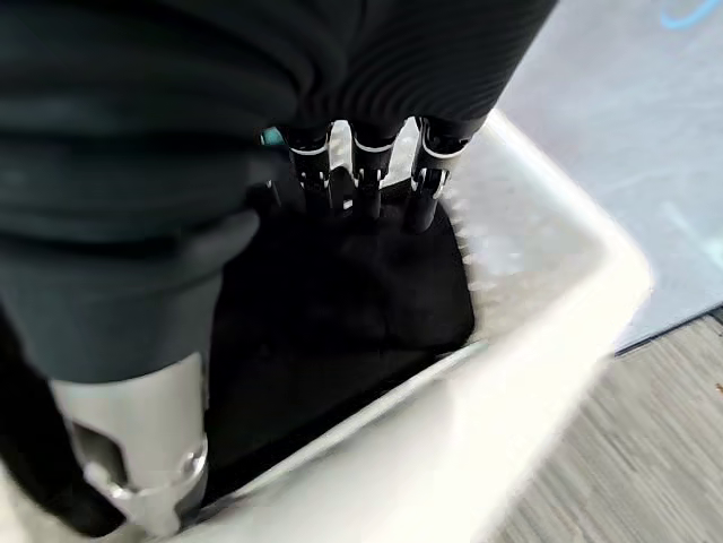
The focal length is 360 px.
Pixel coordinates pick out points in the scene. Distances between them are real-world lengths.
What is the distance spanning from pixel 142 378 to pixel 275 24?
0.216 ft

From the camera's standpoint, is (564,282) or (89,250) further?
(564,282)

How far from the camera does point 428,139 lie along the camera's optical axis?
0.128m

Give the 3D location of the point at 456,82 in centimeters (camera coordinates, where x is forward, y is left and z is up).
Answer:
(8.5, -2.7, 4.9)

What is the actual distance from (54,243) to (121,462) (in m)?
0.047

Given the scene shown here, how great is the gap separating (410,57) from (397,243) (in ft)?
0.429

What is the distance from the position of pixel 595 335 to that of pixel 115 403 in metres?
0.184

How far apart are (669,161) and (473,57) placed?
456mm

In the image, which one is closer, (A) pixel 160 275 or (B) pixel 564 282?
(A) pixel 160 275

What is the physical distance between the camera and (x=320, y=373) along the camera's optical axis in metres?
0.176

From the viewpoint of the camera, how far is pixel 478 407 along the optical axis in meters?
0.144

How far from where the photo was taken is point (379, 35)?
69 millimetres

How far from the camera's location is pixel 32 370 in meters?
0.158

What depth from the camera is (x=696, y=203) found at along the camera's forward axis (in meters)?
0.383

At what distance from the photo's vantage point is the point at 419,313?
196mm

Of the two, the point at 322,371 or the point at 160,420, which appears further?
the point at 322,371

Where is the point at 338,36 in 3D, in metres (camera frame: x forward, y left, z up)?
(0.065, 0.001, 0.045)

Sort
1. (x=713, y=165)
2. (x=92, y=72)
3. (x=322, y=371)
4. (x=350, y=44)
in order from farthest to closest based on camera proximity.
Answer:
1. (x=713, y=165)
2. (x=322, y=371)
3. (x=350, y=44)
4. (x=92, y=72)

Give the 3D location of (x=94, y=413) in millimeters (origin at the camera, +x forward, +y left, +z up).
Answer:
(68, 48, -24)

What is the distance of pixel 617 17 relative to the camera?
14.95 inches

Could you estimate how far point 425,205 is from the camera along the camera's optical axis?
0.165m

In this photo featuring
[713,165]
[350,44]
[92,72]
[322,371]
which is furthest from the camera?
[713,165]

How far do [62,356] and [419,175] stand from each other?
136mm
